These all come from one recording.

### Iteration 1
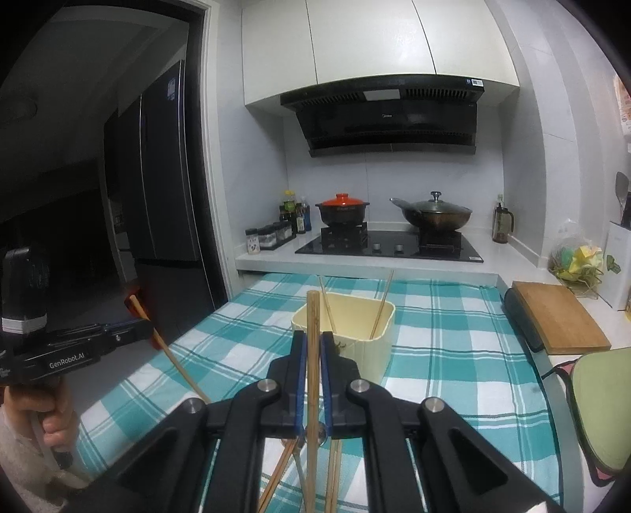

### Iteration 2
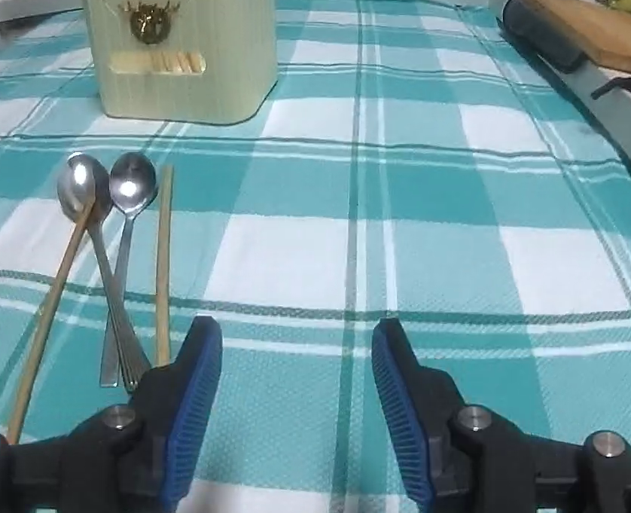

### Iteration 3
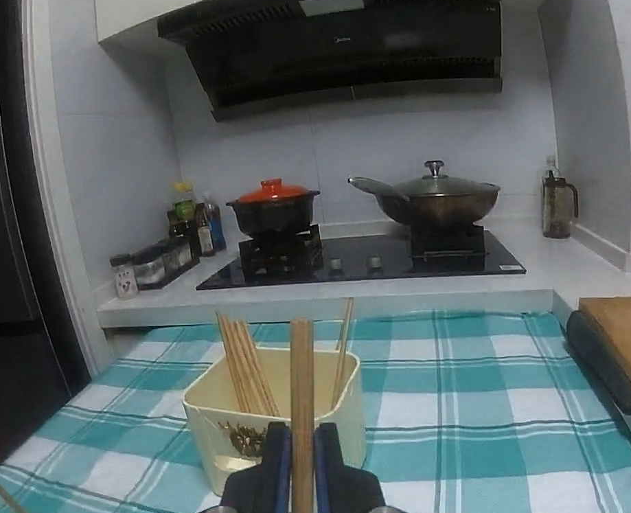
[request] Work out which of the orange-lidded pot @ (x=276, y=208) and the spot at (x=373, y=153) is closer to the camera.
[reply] The orange-lidded pot @ (x=276, y=208)
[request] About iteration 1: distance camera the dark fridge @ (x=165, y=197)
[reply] 1010 mm
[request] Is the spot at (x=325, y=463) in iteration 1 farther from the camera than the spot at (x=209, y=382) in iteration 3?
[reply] No
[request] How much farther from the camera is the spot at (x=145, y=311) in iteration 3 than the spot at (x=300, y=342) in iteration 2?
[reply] 685 mm
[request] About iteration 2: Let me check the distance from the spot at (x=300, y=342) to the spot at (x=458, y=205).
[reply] 154 mm
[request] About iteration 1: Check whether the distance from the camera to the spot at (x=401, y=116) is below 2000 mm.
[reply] Yes
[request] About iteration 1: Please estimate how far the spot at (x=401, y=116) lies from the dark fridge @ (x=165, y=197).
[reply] 1194 mm
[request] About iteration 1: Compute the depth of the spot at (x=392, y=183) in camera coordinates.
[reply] 1190 mm
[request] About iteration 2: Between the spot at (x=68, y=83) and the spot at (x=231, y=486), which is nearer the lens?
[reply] The spot at (x=231, y=486)
